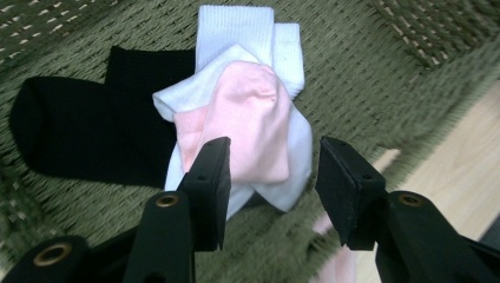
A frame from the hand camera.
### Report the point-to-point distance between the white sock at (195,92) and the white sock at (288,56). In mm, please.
101 millimeters

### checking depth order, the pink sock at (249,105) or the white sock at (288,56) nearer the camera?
the pink sock

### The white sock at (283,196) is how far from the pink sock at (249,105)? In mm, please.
80 millimeters

